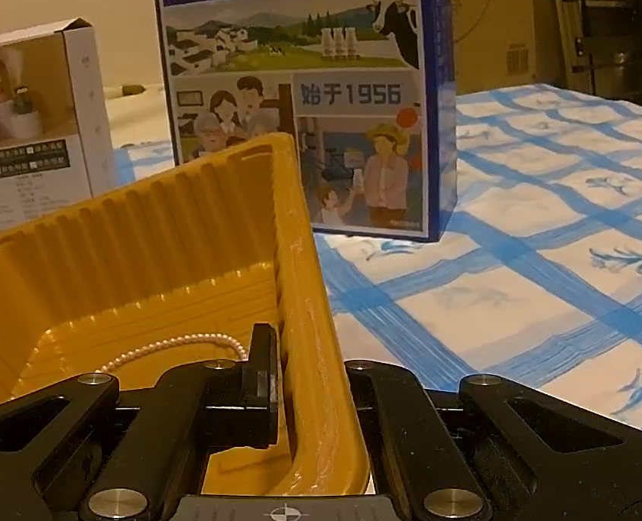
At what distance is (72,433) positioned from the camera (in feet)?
0.222

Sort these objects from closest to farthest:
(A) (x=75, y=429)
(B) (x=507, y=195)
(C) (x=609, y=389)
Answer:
(A) (x=75, y=429)
(C) (x=609, y=389)
(B) (x=507, y=195)

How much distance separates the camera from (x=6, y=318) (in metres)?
0.290

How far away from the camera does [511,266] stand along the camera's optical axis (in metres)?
0.372

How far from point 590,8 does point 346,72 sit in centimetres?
135.3

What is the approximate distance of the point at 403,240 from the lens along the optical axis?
1.396ft

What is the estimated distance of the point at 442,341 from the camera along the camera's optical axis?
304mm

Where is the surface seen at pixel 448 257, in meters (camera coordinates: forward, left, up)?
(0.395, -0.089, 0.002)

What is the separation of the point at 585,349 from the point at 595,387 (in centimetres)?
3.3

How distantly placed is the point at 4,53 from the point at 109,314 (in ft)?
0.817

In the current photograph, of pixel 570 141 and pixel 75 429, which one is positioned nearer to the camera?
pixel 75 429

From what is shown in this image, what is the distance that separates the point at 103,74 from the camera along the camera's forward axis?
1.167 m

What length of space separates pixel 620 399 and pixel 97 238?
0.297m

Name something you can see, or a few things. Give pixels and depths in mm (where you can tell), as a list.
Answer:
- blue milk carton (302, 56): 400 mm
- pale pearl chain (172, 350)

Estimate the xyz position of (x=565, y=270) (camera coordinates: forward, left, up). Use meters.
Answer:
(0.359, -0.163, -0.009)

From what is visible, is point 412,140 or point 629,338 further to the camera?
point 412,140

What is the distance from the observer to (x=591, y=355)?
27.4 cm

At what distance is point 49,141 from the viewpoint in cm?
43.4
